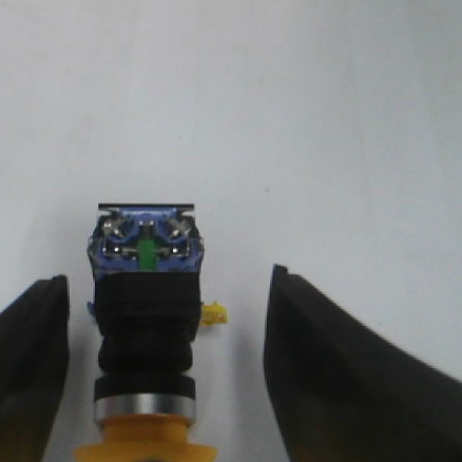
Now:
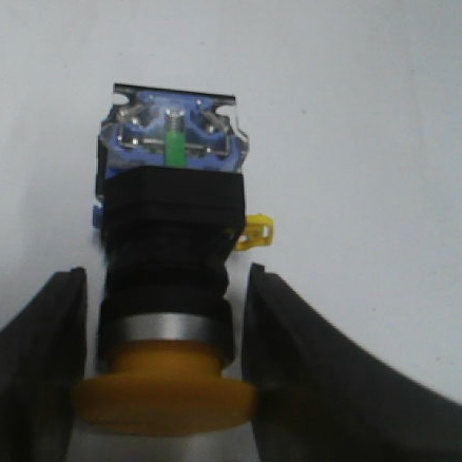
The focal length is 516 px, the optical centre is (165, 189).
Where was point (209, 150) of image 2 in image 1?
[175, 250]
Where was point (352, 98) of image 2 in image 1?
[308, 171]
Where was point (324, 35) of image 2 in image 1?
[283, 115]
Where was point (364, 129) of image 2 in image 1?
[319, 198]
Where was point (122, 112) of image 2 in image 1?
[107, 225]
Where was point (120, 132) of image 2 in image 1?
[104, 244]
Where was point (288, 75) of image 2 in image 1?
[252, 156]
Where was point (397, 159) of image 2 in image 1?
[347, 223]
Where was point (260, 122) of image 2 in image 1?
[229, 203]
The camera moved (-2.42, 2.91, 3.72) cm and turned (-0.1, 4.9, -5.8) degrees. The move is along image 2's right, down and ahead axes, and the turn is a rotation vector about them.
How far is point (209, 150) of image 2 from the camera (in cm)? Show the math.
Same point in image 1: (175, 250)
Lens distortion: small
With the camera's turn undone = (175, 250) rotated by (0.1, -4.9, 5.8) degrees = (125, 248)
Disparity in y = 248 - 150 = 98 px
Pixels from centre = 248 - 189 = 59 px
Depth = (focal length · move down - pixels from centre · move ahead) / disparity = (516 · 2.91 - 59 · 3.72) / 98 = (1501.56 - 219.48) / 98 = 1282.08 / 98 = 13.1 cm
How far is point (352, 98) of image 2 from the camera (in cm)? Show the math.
Same point in image 1: (308, 171)
Lens distortion: small
With the camera's turn undone = (308, 171) rotated by (0.1, -4.9, 5.8) degrees = (263, 183)
Disparity in x = 263 - 352 = -89 px
Pixels from centre = 263 - 165 = 98 px
Depth = (focal length · move right - pixels from centre · move ahead) / disparity = (516 · (-2.42) - 98 · 3.72) / (-89) = (-1248.72 - 364.56) / (-89) = -1613.28 / (-89) = 18.1 cm
